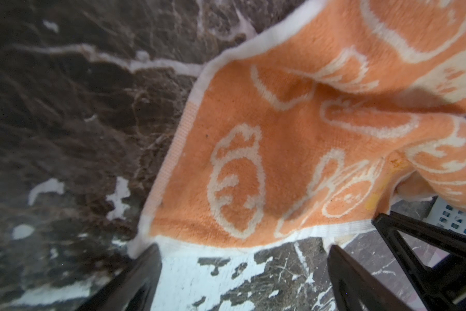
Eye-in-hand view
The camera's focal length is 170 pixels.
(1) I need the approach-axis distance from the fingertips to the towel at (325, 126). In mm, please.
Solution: That'd be 33 millimeters.
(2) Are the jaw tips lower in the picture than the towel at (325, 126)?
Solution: Yes.
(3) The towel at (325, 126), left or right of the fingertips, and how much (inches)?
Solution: For the towel at (325, 126): 1.9 inches to the right.
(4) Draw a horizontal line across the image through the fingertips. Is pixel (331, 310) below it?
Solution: Yes.
